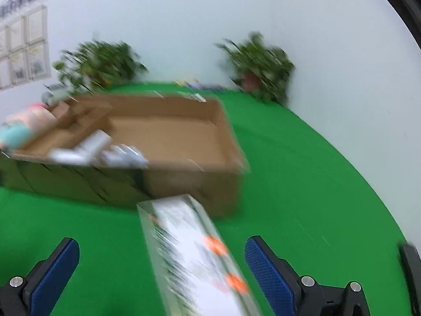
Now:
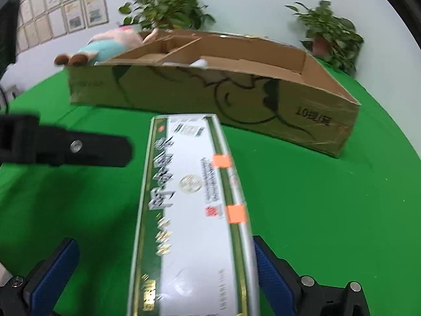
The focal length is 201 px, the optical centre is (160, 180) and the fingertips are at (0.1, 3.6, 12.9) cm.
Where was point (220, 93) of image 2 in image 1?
[96, 184]
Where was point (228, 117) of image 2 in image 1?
[109, 201]
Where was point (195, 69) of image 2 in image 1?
[76, 167]
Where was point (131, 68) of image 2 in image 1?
[29, 163]
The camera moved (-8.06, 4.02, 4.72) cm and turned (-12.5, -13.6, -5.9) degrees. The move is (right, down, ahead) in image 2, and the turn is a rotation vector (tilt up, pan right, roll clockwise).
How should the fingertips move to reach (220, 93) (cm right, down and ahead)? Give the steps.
In image 1: (96, 184)
Lens distortion: too large to triangulate
Depth ≈ 19.2 cm
Right of the camera ≈ 6.4 cm
Down from the camera ≈ -9.3 cm
Offset = (right, down, depth) - fingertips = (6.4, -9.3, 19.2) - (0.1, 3.6, 12.9) = (6.3, -12.9, 6.3) cm
Between the fingers? no
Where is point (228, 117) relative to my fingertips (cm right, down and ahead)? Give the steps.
In image 1: (109, 201)
Lens distortion: too large to triangulate
Depth ≈ 21.0 cm
Right of the camera ≈ 7.6 cm
Down from the camera ≈ -7.2 cm
Offset = (right, down, depth) - fingertips = (7.6, -7.2, 21.0) - (0.1, 3.6, 12.9) = (7.5, -10.8, 8.1) cm
Between the fingers? no
